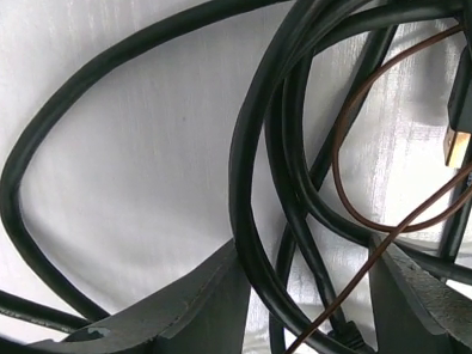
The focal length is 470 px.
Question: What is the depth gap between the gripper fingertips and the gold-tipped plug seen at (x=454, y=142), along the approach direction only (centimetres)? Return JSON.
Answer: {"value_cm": 1.0}

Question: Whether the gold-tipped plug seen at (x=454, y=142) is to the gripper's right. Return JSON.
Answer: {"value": true}

